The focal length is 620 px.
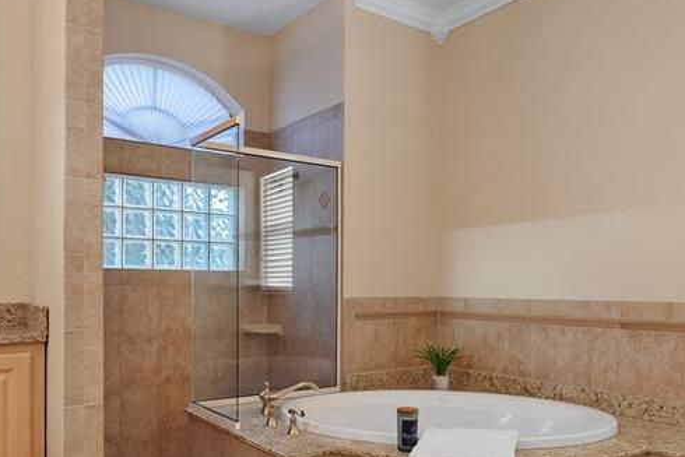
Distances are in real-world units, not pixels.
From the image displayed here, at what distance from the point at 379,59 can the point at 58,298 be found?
2411 millimetres

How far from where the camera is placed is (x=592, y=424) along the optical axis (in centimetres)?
269

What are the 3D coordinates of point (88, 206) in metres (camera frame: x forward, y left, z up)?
(1.96, 0.81, 0.06)

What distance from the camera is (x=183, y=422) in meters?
3.68

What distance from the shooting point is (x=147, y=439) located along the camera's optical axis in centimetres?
354

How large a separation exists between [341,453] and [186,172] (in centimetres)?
211

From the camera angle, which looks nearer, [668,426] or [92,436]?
[92,436]

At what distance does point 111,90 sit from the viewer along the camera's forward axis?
3724 mm

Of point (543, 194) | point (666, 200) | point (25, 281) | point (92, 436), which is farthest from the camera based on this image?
point (543, 194)

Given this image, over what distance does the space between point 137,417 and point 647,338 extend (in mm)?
2725

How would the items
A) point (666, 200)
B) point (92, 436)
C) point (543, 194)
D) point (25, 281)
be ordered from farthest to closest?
point (543, 194), point (666, 200), point (25, 281), point (92, 436)

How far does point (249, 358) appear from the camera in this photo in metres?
2.97

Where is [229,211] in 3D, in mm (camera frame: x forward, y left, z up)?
(3156, 576, 74)

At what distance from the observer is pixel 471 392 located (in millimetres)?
3453

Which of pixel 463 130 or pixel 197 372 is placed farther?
pixel 463 130

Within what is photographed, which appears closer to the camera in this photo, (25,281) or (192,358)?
(25,281)

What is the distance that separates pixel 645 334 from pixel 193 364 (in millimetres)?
2144

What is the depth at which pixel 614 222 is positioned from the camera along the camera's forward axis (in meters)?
3.00

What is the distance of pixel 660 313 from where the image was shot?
2.78 metres

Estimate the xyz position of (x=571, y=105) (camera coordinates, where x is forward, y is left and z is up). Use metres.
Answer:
(3.25, -1.14, 0.60)

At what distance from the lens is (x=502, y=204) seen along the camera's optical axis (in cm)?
352

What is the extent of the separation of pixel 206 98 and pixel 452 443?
9.08 ft

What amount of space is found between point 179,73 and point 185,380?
6.21 feet
